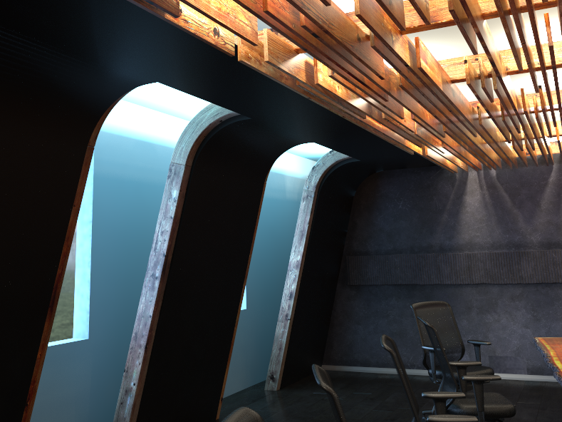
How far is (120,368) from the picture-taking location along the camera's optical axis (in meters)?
6.78

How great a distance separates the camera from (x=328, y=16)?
3156 millimetres

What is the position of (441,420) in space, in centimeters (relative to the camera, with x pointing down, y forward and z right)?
(122, 400, 95)

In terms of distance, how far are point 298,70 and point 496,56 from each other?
1.31 metres

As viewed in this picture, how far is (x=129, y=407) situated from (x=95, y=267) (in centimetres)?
137

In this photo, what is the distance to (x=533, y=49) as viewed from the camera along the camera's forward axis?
464 centimetres

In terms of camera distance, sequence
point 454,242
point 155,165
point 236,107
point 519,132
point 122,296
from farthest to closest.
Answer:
point 454,242 → point 155,165 → point 122,296 → point 519,132 → point 236,107

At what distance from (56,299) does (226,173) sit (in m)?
2.34

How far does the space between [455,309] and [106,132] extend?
5826mm

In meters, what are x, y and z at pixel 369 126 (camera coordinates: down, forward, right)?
(-0.78, 5.78, 0.82)

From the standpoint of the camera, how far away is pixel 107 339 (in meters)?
6.62

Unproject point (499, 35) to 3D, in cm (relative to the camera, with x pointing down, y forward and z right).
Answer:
(-150, 527, 189)

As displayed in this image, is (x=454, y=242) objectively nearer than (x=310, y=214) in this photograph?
No

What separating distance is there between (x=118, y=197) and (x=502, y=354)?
233 inches

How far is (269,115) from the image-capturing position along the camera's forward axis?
18.6ft

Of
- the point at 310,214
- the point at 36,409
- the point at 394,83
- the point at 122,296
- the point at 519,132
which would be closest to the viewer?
the point at 394,83

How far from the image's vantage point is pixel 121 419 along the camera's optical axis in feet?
19.8

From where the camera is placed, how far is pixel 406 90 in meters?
4.43

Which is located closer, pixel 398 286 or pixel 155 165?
pixel 155 165

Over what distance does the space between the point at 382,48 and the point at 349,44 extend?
25 cm

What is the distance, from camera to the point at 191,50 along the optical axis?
147 inches

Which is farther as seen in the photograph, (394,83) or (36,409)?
(36,409)

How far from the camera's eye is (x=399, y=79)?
4293 millimetres
